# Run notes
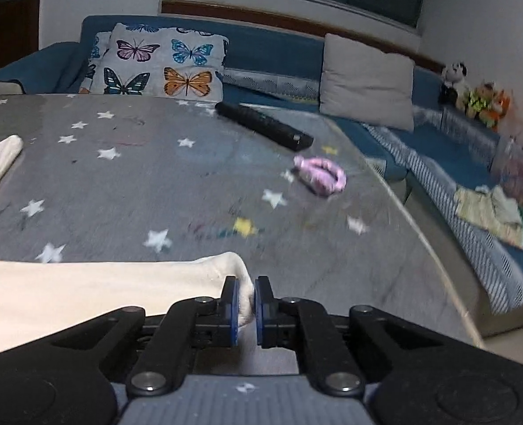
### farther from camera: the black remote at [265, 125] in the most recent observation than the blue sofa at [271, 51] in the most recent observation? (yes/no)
No

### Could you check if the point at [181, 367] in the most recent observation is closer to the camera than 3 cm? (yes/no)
No

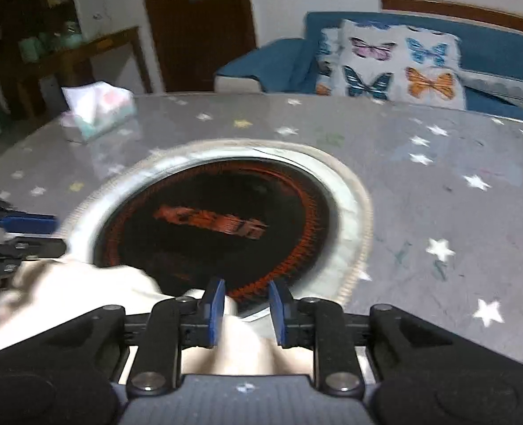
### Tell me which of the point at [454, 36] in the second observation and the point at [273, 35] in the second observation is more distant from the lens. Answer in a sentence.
My answer is the point at [273, 35] in the second observation.

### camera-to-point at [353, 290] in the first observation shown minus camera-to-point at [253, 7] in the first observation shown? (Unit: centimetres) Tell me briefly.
-175 cm.

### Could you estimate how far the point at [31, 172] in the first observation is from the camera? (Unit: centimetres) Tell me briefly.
Around 29 cm.

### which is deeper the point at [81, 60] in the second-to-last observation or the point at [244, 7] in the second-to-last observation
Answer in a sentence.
That would be the point at [244, 7] in the second-to-last observation.

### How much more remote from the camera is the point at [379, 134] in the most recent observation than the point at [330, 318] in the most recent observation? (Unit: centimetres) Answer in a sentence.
Depth difference is 31 cm.

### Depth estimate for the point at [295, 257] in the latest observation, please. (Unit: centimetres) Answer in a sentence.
It's 26 cm away.

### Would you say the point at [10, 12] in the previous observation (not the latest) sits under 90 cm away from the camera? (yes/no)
No

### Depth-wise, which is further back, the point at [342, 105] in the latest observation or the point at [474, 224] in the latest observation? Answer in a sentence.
The point at [342, 105] in the latest observation lies farther out.

